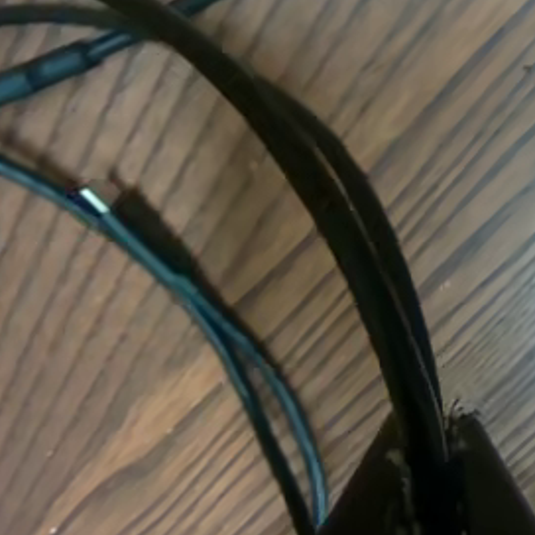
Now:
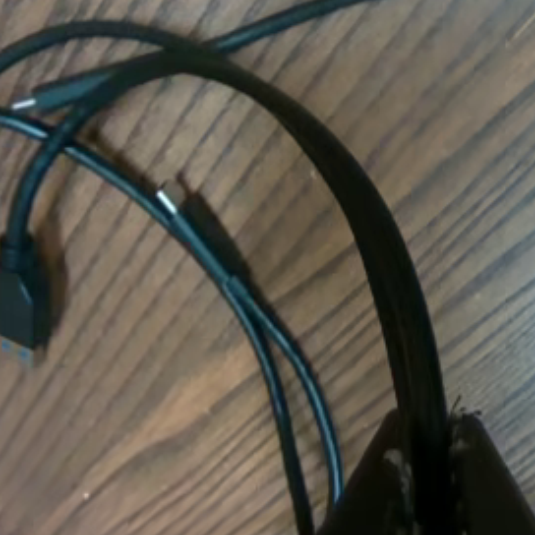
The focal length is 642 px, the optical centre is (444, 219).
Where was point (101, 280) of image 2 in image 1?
[37, 302]
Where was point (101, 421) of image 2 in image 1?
[59, 452]
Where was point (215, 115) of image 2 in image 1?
[138, 110]
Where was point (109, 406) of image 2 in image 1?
[65, 434]
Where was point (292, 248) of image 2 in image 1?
[240, 250]
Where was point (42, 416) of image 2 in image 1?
out of view
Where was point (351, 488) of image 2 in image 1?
on the gripper
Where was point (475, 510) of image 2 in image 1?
on the gripper
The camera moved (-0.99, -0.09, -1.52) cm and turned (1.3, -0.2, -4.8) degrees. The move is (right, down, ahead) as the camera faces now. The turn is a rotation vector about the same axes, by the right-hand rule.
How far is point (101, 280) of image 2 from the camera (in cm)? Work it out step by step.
Match in image 1: (37, 302)
Lens distortion: small
With the camera's turn undone = (37, 302) rotated by (-1.3, 0.2, 4.8) degrees = (33, 282)
Disparity in x = 33 - 101 = -68 px
Pixels from centre = 33 - 444 = -411 px
Depth = (focal length · move right - pixels from centre · move ahead) / disparity = (642 · (-0.99) - (-411) · (-1.52)) / (-68) = (-635.58 - 624.72) / (-68) = -1260.3 / (-68) = 18.5 cm
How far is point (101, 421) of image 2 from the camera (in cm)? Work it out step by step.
Match in image 1: (59, 452)
Lens distortion: too large to triangulate
Depth by eye ≈ 19.9 cm
